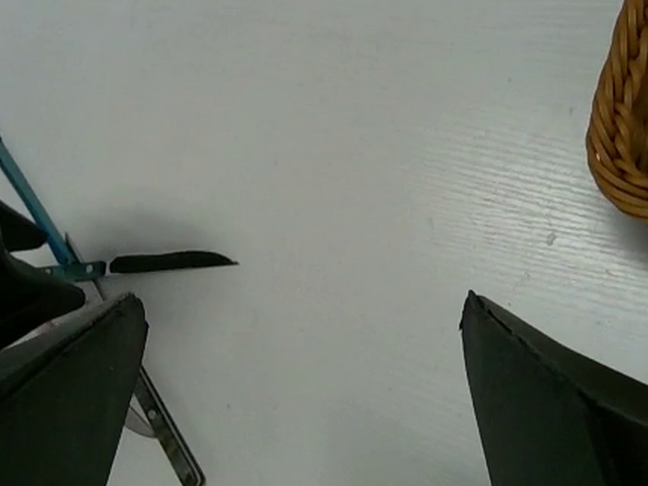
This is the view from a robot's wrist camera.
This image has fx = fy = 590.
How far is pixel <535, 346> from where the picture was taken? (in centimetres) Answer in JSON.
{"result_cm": 10.6}
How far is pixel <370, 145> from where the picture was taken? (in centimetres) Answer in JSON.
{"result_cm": 35.8}
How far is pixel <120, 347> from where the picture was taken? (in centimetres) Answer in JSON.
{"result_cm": 13.1}
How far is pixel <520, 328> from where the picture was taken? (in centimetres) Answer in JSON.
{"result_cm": 11.8}
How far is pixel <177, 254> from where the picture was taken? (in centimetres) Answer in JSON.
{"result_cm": 41.5}
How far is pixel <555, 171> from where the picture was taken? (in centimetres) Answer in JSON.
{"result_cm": 30.3}
